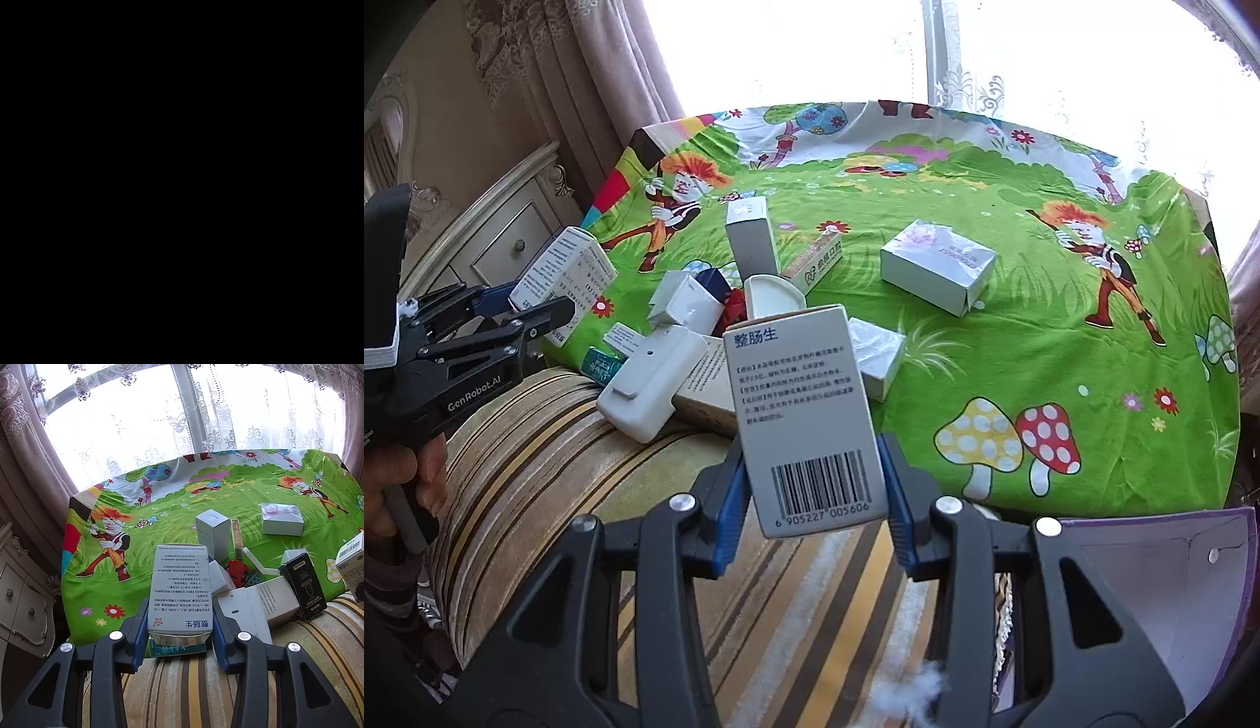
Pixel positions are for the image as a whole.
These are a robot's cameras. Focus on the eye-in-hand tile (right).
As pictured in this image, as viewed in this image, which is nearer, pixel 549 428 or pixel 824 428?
pixel 824 428

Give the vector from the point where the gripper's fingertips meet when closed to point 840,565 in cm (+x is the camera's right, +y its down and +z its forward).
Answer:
(0.9, 6.1, 0.4)

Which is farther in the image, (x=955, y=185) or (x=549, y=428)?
(x=955, y=185)

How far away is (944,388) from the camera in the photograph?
0.242m

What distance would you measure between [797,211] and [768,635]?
43.3 cm

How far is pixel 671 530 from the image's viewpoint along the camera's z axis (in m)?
0.064

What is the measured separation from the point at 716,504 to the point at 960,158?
584 millimetres

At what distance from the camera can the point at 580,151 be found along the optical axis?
0.550 m

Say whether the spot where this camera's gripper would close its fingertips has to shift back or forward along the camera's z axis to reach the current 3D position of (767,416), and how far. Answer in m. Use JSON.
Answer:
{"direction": "back", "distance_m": 0.032}

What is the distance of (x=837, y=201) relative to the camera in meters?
0.424

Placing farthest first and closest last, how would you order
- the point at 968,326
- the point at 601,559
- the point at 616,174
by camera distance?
1. the point at 616,174
2. the point at 968,326
3. the point at 601,559

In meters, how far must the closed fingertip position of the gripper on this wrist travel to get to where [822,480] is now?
0.037

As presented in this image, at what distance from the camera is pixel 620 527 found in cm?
6.7

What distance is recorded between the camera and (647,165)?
449 millimetres

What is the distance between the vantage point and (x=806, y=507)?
0.296 ft

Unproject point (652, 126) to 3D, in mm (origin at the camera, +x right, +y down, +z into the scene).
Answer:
(-279, -374, 444)

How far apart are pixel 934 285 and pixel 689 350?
0.657 feet

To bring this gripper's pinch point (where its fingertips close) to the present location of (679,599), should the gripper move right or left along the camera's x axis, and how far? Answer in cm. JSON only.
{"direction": "left", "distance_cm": 2.6}

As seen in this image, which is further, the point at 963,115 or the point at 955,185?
the point at 963,115

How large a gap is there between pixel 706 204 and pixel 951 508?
526mm

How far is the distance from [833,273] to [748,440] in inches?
10.32

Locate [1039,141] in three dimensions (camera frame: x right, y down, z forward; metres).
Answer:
(0.407, -0.380, 0.449)

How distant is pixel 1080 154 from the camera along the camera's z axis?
417mm

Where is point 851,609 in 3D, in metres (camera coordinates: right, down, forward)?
(0.014, 0.110, 0.113)

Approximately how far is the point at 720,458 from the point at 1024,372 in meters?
0.231

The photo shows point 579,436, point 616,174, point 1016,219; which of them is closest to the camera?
point 579,436

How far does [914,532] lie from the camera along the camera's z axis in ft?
0.222
